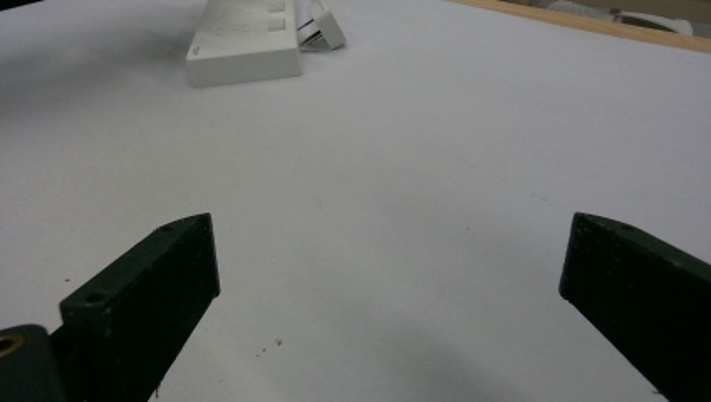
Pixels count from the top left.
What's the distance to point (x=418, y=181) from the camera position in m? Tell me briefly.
Depth: 0.205 m.
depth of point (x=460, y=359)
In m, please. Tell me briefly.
0.137 m, roughly.
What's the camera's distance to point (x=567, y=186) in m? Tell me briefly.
Approximately 0.197 m.
